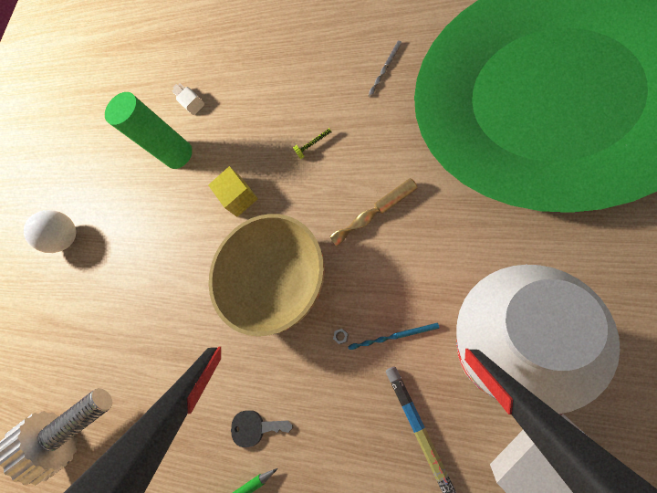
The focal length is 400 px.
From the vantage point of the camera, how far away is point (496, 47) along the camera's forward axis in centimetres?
31.9

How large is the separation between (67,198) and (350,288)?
1.063 ft

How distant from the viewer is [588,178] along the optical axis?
0.264 meters

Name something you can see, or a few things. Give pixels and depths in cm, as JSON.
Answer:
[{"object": "nut", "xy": [338, 332], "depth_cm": 29.0}, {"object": "bottle", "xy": [541, 334], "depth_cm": 13.3}, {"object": "bowl", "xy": [266, 275], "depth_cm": 32.0}, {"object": "key", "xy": [255, 428], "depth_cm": 28.7}, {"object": "bolt", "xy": [310, 143], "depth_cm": 34.1}, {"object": "pencil", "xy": [420, 432], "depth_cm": 25.2}]

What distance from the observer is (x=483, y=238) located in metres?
0.283

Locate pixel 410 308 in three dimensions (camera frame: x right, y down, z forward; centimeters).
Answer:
(5.8, 4.3, 28.3)

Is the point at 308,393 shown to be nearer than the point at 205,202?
Yes

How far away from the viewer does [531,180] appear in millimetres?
274

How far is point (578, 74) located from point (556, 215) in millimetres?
110

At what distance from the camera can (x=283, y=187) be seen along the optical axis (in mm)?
345

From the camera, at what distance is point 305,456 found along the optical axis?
0.901 ft

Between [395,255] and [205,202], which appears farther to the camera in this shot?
[205,202]

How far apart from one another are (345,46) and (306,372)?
28.9 cm

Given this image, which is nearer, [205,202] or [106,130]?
[205,202]

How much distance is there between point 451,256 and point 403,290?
0.042 metres

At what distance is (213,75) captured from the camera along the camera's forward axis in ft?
1.349

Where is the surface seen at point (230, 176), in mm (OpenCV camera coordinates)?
(-83, -59, 339)

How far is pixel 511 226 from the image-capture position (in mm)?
280
